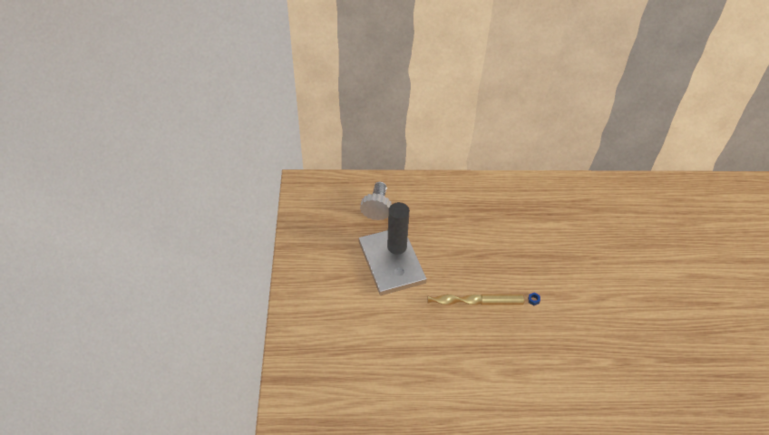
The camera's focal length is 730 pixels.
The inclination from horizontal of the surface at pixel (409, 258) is 0 degrees.
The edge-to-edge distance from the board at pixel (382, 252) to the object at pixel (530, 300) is 11.8cm.
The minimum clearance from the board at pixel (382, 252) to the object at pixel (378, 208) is 1.9cm.
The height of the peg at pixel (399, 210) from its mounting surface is 6.7cm.
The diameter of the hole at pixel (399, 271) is 1.1cm.
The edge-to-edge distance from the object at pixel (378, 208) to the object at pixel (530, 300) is 19.2cm.
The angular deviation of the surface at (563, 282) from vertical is 90 degrees.
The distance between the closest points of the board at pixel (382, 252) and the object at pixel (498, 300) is 2.2cm.
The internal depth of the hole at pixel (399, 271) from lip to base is 0.4cm.
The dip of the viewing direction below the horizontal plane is 51 degrees.
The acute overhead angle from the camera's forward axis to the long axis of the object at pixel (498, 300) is 88 degrees.
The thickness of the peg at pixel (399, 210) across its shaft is 2.4cm.
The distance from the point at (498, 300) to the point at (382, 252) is 14.7cm.
